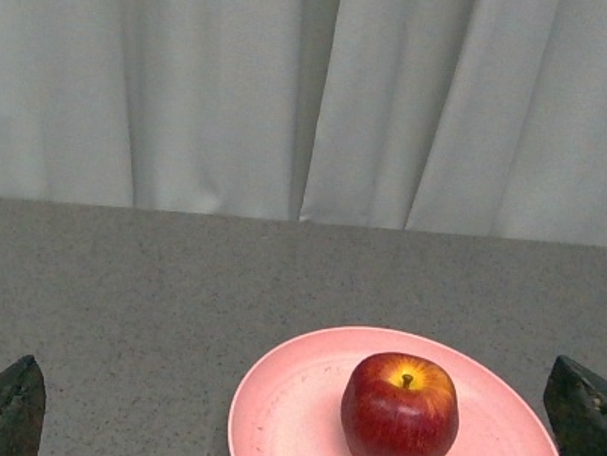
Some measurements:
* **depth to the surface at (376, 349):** 50.8 cm
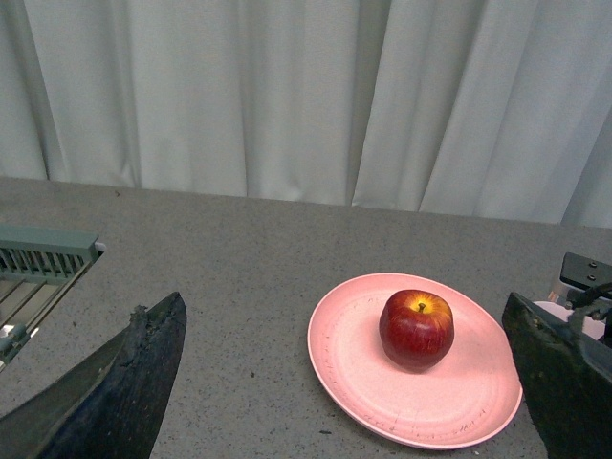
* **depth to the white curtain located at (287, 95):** 62.5 cm
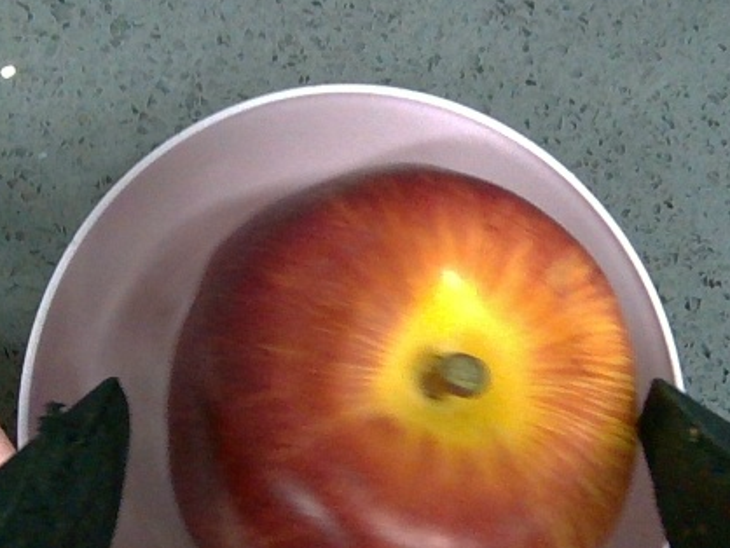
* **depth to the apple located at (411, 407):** 9.3 cm
